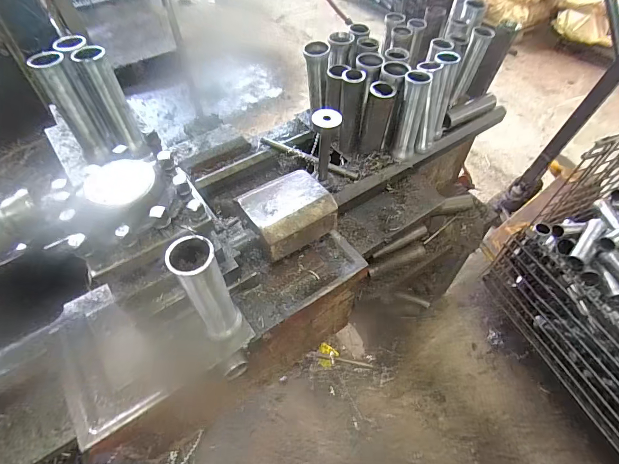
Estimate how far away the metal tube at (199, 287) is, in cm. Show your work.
Endpoints: (178, 239), (236, 331)
Actual size ≈ 14.2 cm
Size in the image = sqrt((236 - 178)^2 + (331 - 239)^2) = 109 px
Focal length ≈ 350 px
Distance from the camera = focal length * actual size / size in the image = 350 * 14.2 / 109 = 45.6 cm
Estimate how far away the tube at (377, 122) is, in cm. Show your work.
Endpoints: (384, 81), (369, 154)
Actual size ≈ 16.1 cm
Size in the image = sqrt((384 - 369)^2 + (154 - 81)^2) = 75 px
Distance from the camera = focal length * actual size / size in the image = 350 * 16.1 / 75 = 75.1 cm
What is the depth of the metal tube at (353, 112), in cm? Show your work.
Endpoints: (354, 68), (348, 156)
Actual size ≈ 19.0 cm
Size in the image = sqrt((354 - 348)^2 + (156 - 68)^2) = 88 px
Distance from the camera = focal length * actual size / size in the image = 350 * 19.0 / 88 = 75.6 cm
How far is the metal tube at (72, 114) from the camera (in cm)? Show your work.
Endpoints: (40, 52), (107, 159)
Actual size ≈ 22.9 cm
Size in the image = sqrt((107 - 40)^2 + (159 - 52)^2) = 126 px
Distance from the camera = focal length * actual size / size in the image = 350 * 22.9 / 126 = 63.6 cm
